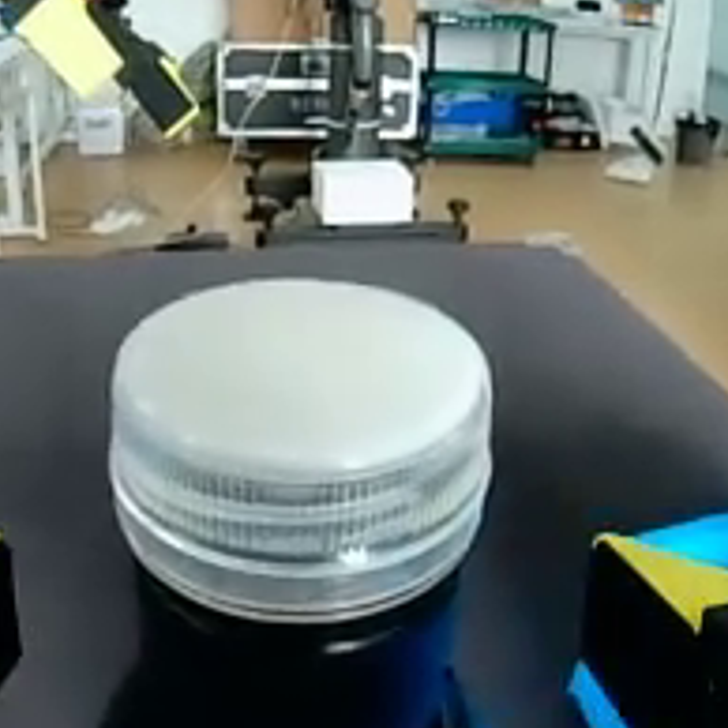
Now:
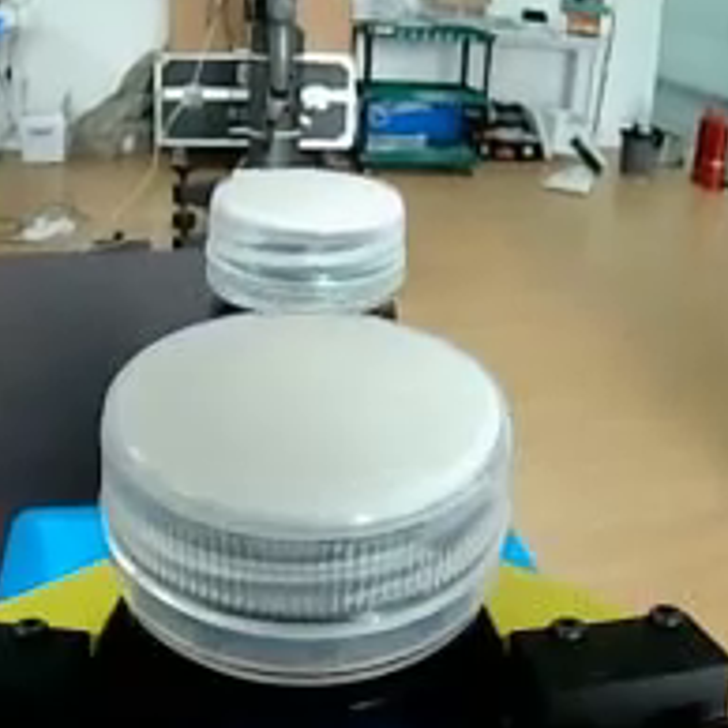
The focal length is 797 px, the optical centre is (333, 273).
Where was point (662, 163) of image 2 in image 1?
[716, 152]
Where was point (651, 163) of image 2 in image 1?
[706, 152]
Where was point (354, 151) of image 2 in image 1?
[417, 142]
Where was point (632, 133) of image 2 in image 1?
[687, 122]
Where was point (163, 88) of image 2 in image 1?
[225, 78]
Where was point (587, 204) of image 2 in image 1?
[646, 193]
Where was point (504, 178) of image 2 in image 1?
[563, 167]
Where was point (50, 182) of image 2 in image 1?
[110, 173]
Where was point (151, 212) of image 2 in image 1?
[222, 204]
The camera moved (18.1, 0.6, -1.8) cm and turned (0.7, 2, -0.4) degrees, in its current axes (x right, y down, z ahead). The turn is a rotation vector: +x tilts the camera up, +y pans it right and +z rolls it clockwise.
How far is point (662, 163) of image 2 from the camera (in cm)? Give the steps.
In image 1: (716, 152)
Lens distortion: too large to triangulate
Depth ≈ 439.6 cm
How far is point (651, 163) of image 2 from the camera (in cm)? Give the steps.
In image 1: (706, 152)
Lens distortion: too large to triangulate
Depth ≈ 417.5 cm
